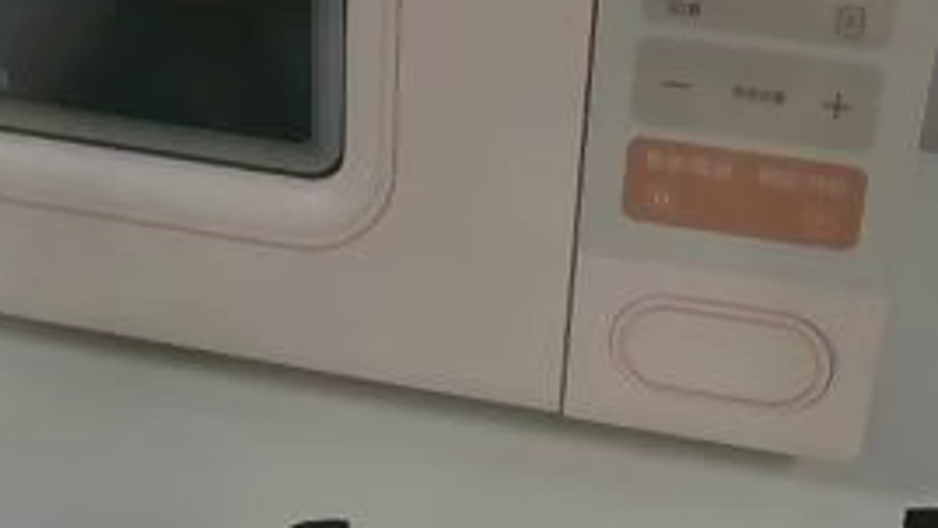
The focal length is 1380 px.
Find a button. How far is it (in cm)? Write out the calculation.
Position in the image: (722, 354)
Edge pixels: (610, 335), (831, 370)
Size in pixels = sqrt((831 - 610)^2 + (370 - 335)^2) = 224 px
Real size ≈ 5.8 cm
Depth = focal length * real size / size in pixels = 1380 * 5.8 / 224 = 35.7 cm
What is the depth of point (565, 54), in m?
0.336
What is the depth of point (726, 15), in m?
0.324
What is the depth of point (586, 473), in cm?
37.4
